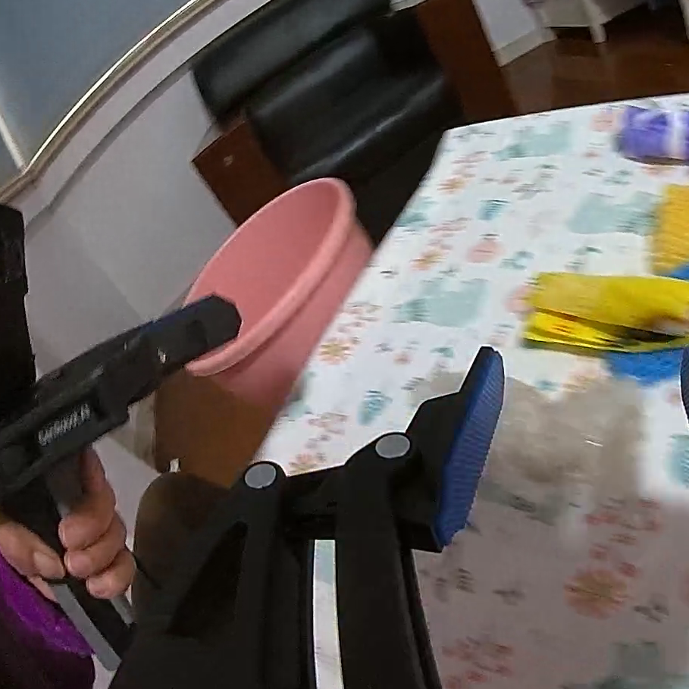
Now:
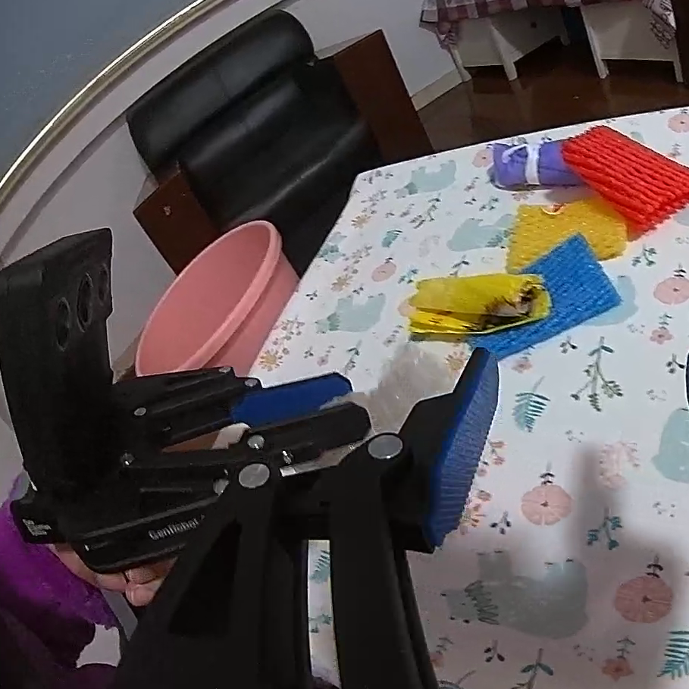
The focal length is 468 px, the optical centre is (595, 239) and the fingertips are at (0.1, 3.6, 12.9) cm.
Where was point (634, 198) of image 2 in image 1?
out of view
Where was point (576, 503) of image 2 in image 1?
out of view
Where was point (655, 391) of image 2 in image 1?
out of view
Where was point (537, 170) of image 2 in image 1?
[684, 142]
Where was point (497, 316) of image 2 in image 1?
[651, 332]
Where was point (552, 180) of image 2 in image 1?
out of view
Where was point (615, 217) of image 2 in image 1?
out of view
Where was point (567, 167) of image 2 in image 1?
out of view
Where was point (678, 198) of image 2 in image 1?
out of view
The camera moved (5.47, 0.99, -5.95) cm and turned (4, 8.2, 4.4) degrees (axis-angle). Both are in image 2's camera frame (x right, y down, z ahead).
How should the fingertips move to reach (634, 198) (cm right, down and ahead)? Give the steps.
In image 1: out of view, so can't triangulate
Depth by eye ≈ 29.4 cm
Right of the camera = (x - centre x) * depth / focal length = (634 - 595) * 29.4 / 468 = 2.4 cm
Down from the camera = (y - centre y) * depth / focal length = (198 - 239) * 29.4 / 468 = -2.6 cm
Offset = (right, down, depth) - fingertips = (2.4, -2.6, 29.4) - (0.1, 3.6, 12.9) = (2.3, -6.2, 16.5) cm
Is that point where the fingertips would close? no
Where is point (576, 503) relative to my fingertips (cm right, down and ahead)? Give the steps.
In image 1: out of view, so can't triangulate
Depth by eye ≈ 18.0 cm
Right of the camera ≈ -0.8 cm
Down from the camera ≈ 11.5 cm
Offset = (right, down, depth) - fingertips = (-0.8, 11.5, 18.0) - (0.1, 3.6, 12.9) = (-0.9, 7.9, 5.1) cm
Is that point where the fingertips would close? no
